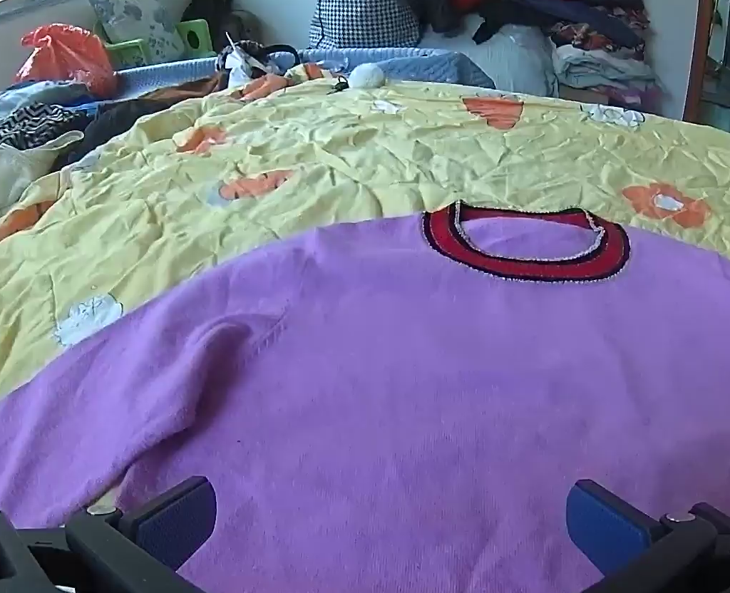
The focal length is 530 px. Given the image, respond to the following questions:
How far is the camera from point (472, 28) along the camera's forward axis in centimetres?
188.0

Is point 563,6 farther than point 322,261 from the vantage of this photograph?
Yes

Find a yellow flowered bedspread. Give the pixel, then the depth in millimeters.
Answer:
[329, 166], 577 millimeters

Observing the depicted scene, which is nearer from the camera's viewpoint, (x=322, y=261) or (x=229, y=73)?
(x=322, y=261)

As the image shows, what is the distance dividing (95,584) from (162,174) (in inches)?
23.10

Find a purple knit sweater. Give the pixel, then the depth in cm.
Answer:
(401, 380), 31.0 cm

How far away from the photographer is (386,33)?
1.87m

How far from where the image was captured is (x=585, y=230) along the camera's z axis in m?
0.42

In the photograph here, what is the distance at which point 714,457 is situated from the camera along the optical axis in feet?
0.77

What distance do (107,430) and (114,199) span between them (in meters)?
0.36

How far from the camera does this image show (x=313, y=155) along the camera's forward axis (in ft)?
1.99

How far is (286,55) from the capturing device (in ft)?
3.86

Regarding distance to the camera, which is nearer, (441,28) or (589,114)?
(589,114)

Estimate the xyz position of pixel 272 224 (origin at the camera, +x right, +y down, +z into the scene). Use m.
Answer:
(-0.085, -0.067, 0.482)

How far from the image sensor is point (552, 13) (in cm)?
175.7

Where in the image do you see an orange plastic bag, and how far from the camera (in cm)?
(65, 59), 128.9 cm

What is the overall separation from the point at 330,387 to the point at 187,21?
2702 mm

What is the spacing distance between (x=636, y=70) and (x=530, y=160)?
1688 mm

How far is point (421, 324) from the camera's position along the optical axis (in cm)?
34.8

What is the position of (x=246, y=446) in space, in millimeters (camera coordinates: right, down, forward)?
(-66, 81, 278)
